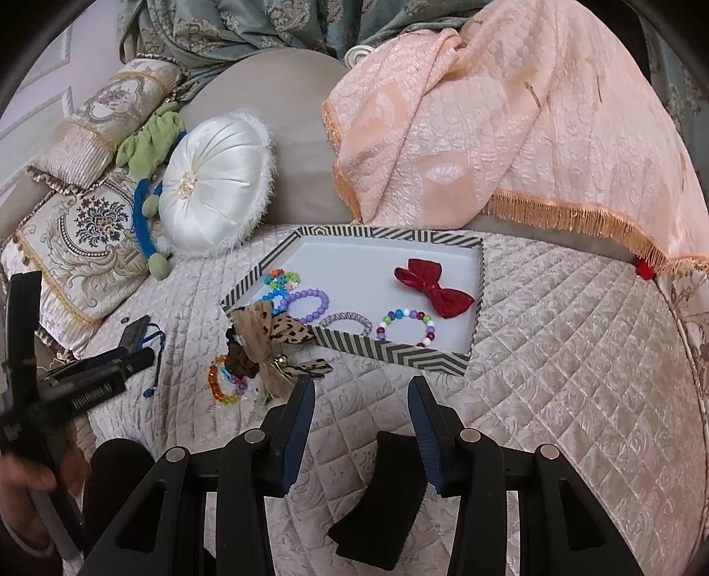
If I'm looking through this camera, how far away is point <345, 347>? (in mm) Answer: 296mm
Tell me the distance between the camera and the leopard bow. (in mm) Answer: 264mm
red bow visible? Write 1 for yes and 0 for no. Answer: 1
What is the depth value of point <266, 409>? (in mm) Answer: 261mm
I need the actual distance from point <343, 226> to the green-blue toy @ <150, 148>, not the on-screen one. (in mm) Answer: 753mm
